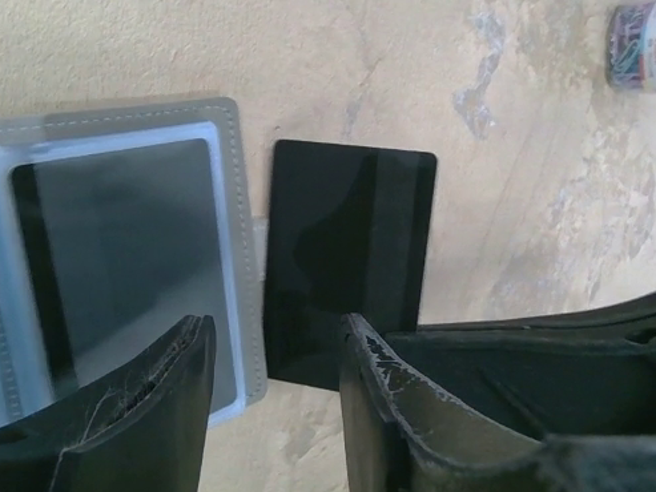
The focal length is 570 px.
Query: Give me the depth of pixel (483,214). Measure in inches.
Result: 11.6 inches.
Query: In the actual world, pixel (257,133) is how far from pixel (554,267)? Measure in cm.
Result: 24.2 centimeters.
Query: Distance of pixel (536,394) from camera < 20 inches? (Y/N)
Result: Y.
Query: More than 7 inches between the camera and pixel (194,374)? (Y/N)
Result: N.
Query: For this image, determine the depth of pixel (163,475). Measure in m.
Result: 0.092 meters.
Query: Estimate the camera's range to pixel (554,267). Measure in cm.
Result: 36.0 centimeters.
